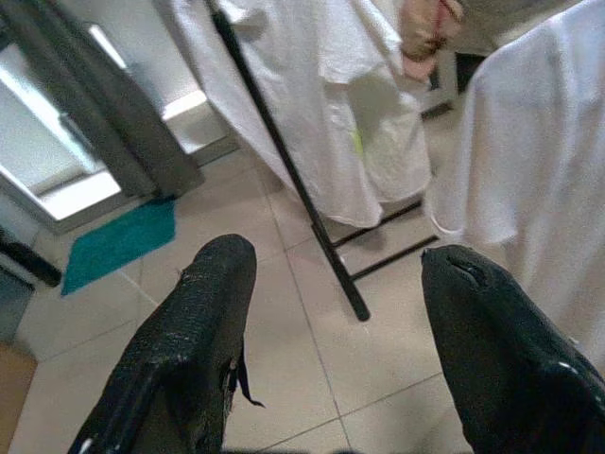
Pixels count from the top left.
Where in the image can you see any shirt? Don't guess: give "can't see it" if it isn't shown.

[539, 189]

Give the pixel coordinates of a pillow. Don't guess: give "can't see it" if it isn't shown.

can't see it

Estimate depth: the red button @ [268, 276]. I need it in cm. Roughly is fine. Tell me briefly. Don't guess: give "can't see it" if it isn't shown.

can't see it

